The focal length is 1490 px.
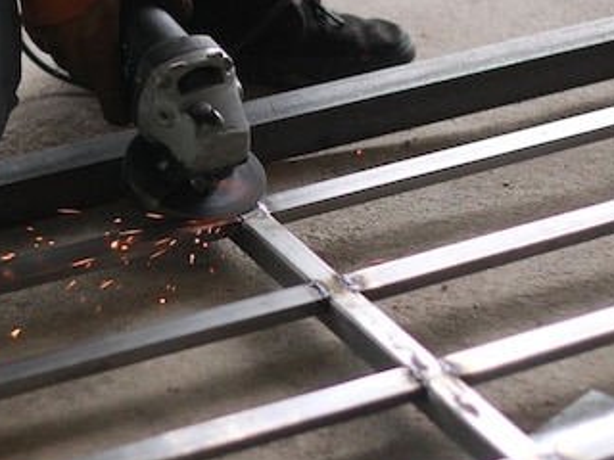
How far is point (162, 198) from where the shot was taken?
132cm

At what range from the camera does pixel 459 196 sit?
4.85ft

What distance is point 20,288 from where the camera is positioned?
50.4 inches

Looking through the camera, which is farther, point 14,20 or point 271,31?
point 271,31

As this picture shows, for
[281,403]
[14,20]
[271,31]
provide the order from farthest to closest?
[271,31]
[14,20]
[281,403]

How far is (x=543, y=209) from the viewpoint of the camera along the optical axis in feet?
4.76

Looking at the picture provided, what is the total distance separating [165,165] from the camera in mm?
1316

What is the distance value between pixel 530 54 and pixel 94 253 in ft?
1.78

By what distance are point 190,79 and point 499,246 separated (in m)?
0.30

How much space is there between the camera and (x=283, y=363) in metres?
1.24

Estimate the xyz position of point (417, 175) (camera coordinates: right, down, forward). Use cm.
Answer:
(10, -5, 140)

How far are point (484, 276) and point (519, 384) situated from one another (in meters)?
0.17

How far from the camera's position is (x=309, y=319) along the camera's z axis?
130cm

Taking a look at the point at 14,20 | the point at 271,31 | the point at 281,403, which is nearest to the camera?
the point at 281,403

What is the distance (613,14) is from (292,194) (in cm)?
65

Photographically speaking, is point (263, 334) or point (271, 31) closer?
point (263, 334)

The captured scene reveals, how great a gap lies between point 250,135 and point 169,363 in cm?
23

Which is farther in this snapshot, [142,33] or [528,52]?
[528,52]

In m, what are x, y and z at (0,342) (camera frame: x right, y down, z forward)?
(-0.26, 0.10, 1.27)

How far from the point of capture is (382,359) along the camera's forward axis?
3.90ft

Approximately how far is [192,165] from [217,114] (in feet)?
0.17

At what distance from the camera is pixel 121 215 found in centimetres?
145

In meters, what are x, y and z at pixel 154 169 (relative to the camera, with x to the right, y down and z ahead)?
(-0.14, -0.05, 1.34)
